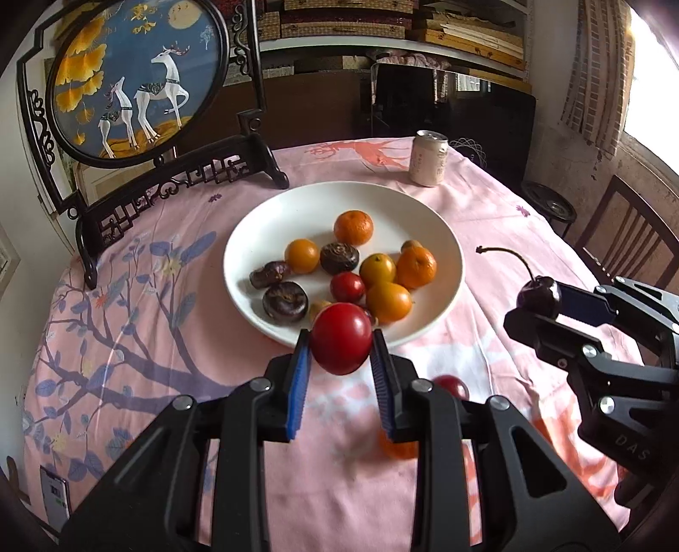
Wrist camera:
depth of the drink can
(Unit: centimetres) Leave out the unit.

38.5

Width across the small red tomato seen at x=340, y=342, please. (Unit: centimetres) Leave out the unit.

2.7

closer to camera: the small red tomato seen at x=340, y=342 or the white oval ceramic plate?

small red tomato

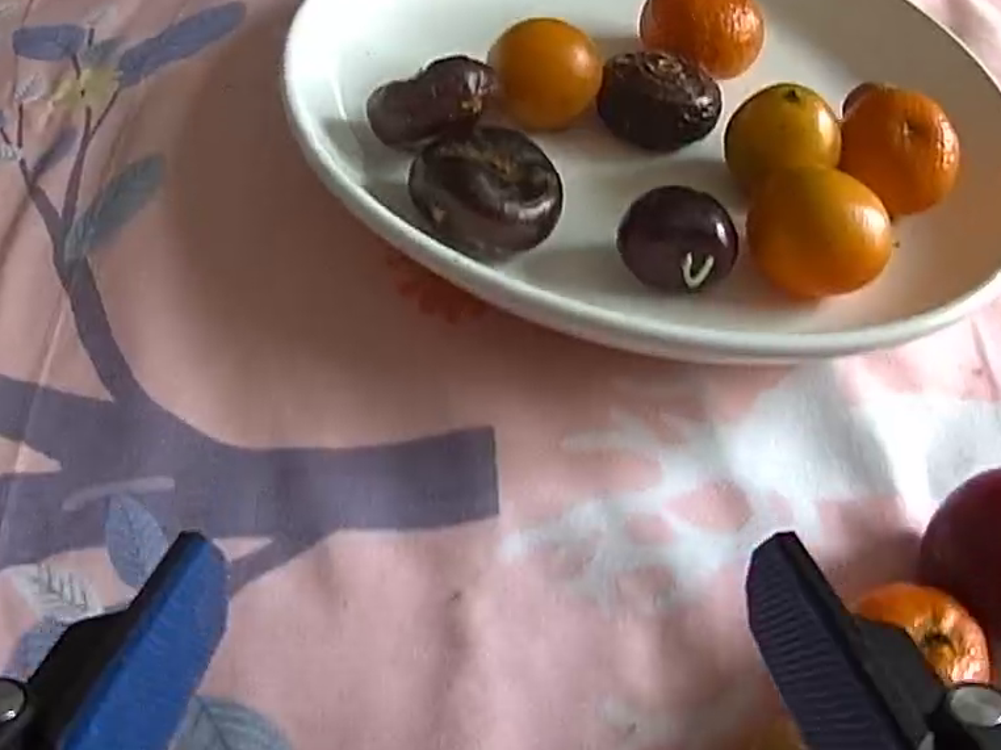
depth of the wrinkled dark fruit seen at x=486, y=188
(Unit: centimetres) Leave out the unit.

20.4

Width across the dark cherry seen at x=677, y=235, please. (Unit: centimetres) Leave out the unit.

3.1

